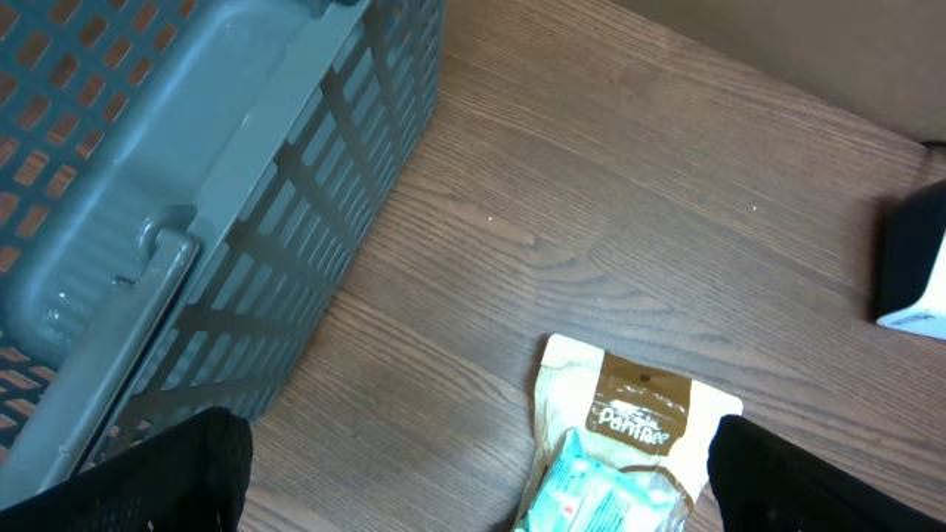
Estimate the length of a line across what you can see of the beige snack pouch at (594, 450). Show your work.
True span ≈ 12.9 cm
Opposite edges: (536, 431), (703, 487)
Span in pixels = √((703 - 536)² + (487 - 431)²) = 176 px
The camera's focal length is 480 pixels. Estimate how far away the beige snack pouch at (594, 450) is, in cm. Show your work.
Distance = focal length · true span / span in pixels = 480 · 12.9 / 176 = 35.2 cm
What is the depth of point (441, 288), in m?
0.413
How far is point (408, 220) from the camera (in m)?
0.425
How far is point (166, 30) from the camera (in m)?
0.414
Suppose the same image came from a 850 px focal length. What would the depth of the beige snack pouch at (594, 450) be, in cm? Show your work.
Distance = focal length · true span / span in pixels = 850 · 12.9 / 176 = 62.3 cm
